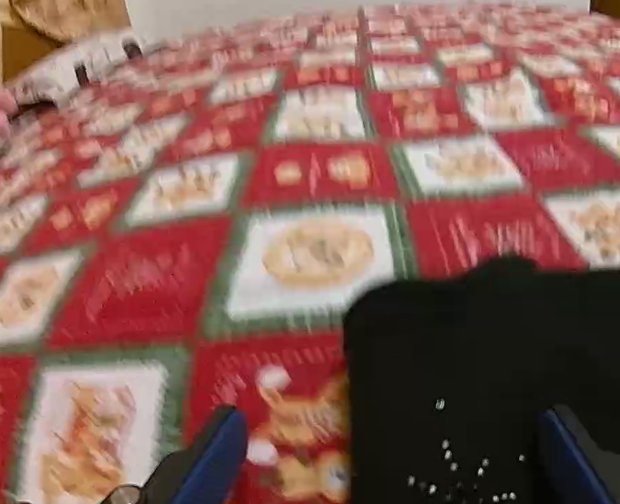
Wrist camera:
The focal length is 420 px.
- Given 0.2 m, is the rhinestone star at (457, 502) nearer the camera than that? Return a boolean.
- True
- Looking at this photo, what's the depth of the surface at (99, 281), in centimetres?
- I'd estimate 21.9 cm.
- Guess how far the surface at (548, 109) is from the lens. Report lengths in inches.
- I'd estimate 13.1 in.
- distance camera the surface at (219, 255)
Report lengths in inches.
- It's 8.5 in away.
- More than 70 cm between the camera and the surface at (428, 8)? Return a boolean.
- True
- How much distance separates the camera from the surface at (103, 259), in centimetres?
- The depth is 23.6 cm.
